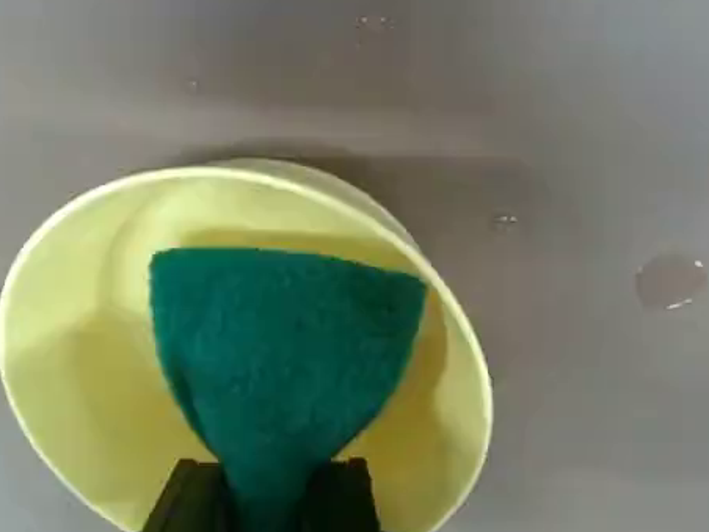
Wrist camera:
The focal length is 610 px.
Q1. Where along the depth axis is the green sponge seen at (279, 371), counting from the camera? A rough figure will do.
A1. Somewhere near 5 in.

Q2. As seen in the photo, which lies farther from the camera: point (98, 16) or point (179, 361)?
A2. The farther one is point (98, 16).

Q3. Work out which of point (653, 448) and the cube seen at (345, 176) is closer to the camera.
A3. The camera can't see the cube from here.

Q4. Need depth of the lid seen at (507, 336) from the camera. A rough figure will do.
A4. No lid in view, so I can't say.

